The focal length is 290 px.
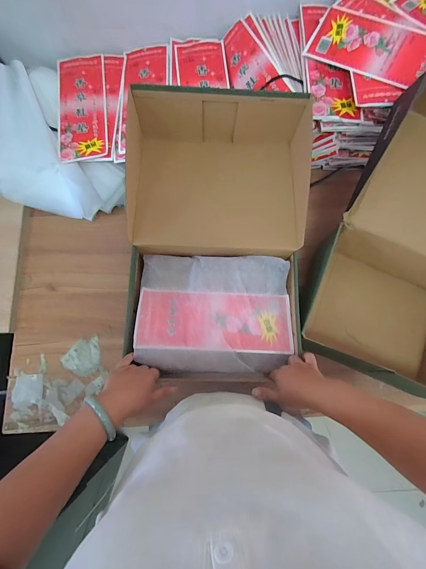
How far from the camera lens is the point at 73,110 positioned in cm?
70.7

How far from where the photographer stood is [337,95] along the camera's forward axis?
61.3 cm

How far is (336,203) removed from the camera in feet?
2.388

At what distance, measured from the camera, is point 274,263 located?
0.572m

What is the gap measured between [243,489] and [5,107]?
0.906m

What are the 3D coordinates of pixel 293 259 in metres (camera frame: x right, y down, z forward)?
(0.158, -0.049, 0.567)

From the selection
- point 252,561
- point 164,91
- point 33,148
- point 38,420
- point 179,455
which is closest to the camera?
point 252,561

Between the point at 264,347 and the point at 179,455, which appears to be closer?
the point at 179,455

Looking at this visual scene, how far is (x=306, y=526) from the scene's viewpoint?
7.69 inches

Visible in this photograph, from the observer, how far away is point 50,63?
741mm

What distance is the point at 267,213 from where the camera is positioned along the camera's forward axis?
631mm

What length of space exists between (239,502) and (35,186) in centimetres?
72.8

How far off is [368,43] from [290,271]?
1.606 feet

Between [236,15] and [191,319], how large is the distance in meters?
0.721

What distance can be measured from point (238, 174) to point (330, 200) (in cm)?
26.3

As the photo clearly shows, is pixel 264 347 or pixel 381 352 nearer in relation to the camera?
pixel 264 347

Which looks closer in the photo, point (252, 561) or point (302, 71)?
point (252, 561)

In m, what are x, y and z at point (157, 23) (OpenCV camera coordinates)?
(-0.141, -0.660, 0.735)

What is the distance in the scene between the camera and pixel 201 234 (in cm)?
62.2

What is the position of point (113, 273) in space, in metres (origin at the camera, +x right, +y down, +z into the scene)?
(-0.235, -0.025, 0.684)

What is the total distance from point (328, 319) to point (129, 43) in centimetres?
85.3

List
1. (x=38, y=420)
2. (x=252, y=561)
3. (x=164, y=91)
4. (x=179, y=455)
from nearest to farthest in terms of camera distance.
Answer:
(x=252, y=561) < (x=179, y=455) < (x=164, y=91) < (x=38, y=420)

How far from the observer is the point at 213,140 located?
24.49 inches
